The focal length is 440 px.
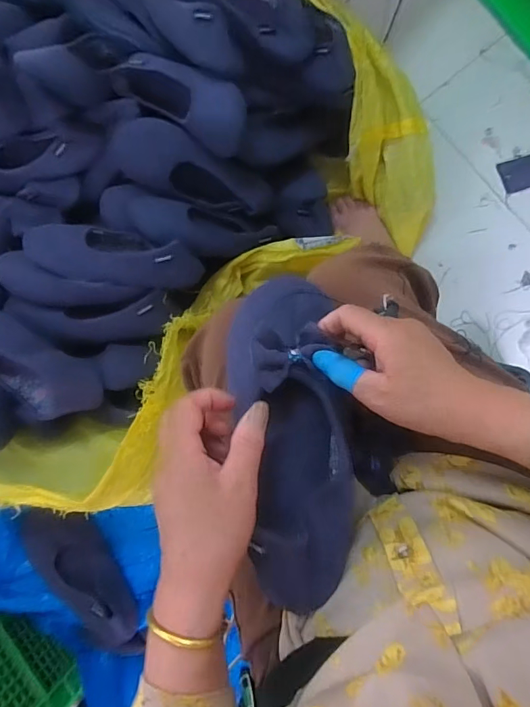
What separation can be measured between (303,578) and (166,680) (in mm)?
106

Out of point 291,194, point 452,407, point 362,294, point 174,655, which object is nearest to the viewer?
point 174,655

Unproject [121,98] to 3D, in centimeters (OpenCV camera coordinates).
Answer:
(-22.4, -39.7, 68.5)

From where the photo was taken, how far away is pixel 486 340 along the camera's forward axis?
0.811m

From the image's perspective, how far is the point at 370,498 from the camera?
0.405 m

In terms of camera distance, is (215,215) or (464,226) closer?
(215,215)

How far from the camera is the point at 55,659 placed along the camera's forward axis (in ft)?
2.697

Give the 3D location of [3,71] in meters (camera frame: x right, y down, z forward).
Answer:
(-0.398, -0.429, 0.668)

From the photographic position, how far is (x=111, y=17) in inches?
28.47

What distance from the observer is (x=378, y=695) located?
0.645ft

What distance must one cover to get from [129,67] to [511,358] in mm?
801

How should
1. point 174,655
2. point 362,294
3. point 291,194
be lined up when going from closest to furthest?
1. point 174,655
2. point 362,294
3. point 291,194

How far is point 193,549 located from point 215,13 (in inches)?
26.83

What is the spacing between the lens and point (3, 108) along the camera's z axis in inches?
25.68

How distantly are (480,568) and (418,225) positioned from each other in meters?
0.638

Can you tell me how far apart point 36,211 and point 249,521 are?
0.657 meters

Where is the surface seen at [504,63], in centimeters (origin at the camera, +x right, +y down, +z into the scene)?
(45.4, -55.0, 83.3)

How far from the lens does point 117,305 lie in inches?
26.44

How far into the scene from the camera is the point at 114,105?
27.00 inches

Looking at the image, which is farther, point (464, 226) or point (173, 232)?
point (464, 226)

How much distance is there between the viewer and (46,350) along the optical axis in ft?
2.069

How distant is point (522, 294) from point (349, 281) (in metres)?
0.552

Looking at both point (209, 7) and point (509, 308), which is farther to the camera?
point (509, 308)
